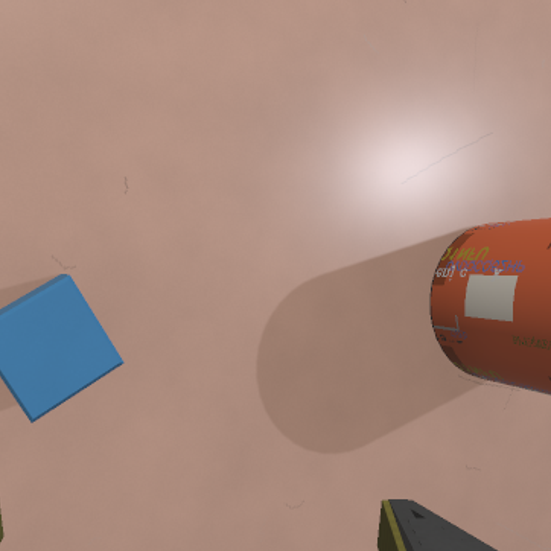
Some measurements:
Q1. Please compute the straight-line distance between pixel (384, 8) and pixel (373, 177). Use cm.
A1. 7.5 cm

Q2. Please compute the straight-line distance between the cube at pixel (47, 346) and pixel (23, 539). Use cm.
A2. 8.1 cm

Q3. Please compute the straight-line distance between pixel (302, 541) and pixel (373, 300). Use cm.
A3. 10.8 cm

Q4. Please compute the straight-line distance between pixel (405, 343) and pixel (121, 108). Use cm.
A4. 16.0 cm

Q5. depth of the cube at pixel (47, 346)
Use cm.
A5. 18.0 cm

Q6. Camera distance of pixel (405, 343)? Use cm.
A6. 27.7 cm

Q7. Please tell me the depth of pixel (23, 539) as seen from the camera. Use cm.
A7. 20.9 cm

